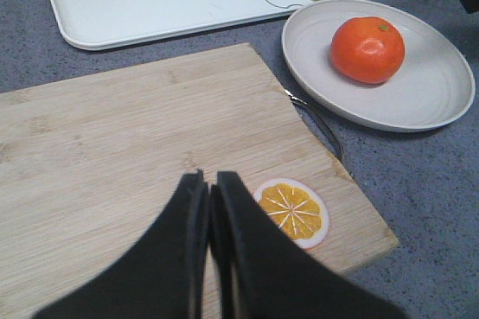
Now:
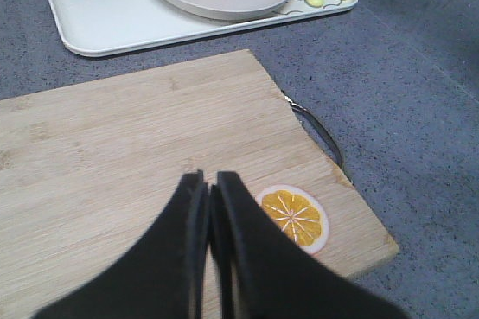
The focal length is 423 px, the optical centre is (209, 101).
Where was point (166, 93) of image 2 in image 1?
[166, 87]
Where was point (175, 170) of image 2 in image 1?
[175, 164]
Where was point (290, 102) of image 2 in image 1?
[290, 96]
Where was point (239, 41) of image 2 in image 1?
[239, 35]
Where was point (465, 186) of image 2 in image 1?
[465, 179]
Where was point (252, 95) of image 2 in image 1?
[252, 89]
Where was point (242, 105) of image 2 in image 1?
[242, 98]
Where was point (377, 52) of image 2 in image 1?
hidden
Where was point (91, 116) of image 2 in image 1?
[90, 109]
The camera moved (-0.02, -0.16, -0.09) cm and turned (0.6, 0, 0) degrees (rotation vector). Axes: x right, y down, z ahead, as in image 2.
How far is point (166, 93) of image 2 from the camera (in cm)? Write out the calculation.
In image 1: (166, 87)
Lens distortion: small
With the camera's turn undone = (166, 87) rotated by (-0.6, 0, 0) degrees = (166, 91)
Parallax in y = 91 - 93 = -2 px, too small to triangulate
Estimated depth ≈ 39.2 cm
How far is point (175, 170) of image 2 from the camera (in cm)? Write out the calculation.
In image 1: (175, 164)
Lens distortion: small
With the camera's turn undone = (175, 164) rotated by (-0.6, 0, 0) degrees = (175, 169)
Parallax in y = 169 - 170 = -1 px, too small to triangulate
Estimated depth ≈ 33.6 cm
